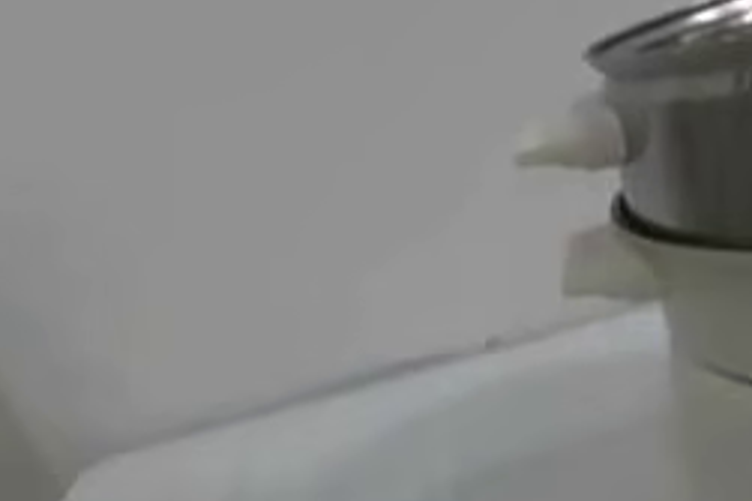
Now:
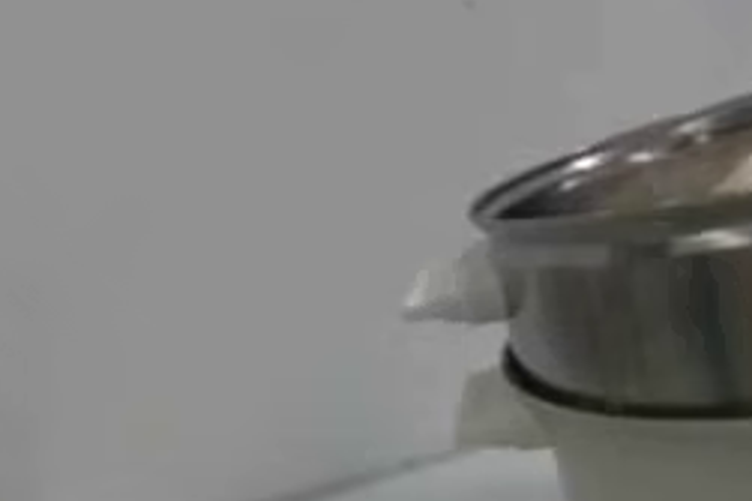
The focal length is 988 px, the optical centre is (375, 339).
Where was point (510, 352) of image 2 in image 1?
[622, 200]
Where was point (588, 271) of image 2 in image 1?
[713, 101]
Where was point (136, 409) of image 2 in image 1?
[217, 284]
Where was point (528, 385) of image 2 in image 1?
[640, 229]
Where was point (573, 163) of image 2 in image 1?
[695, 15]
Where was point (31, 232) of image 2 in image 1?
[114, 103]
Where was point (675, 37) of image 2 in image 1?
out of view
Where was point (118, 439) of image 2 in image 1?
[199, 314]
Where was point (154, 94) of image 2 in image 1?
out of view
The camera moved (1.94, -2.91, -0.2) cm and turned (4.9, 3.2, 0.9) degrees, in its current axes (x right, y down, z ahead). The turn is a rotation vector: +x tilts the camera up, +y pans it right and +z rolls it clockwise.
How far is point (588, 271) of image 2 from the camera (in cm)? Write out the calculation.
Match in image 1: (713, 101)
Lens distortion: small
Without the rotation = (713, 101) rotated by (-4.9, -3.2, -0.9) degrees = (644, 187)
Disparity in y = 187 - 271 = -84 px
Pixels from centre = 187 - 339 = -152 px
Depth = (focal length * move down - pixels from centre * move ahead) / disparity = (988 * (-2.91) - (-152) * (-0.2)) / (-84) = (-2875.08 - 30.4) / (-84) = -2905.48 / (-84) = 34.6 cm
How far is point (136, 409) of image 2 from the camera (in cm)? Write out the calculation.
Match in image 1: (217, 284)
Lens distortion: small
Without the rotation = (217, 284) rotated by (-4.9, -3.2, -0.9) degrees = (160, 371)
Disparity in y = 371 - 409 = -38 px
Pixels from centre = 371 - 339 = 32 px
Depth = (focal length * move down - pixels from centre * move ahead) / disparity = (988 * (-2.91) - 32 * (-0.2)) / (-38) = (-2875.08 - (-6.4)) / (-38) = -2868.68 / (-38) = 75.5 cm
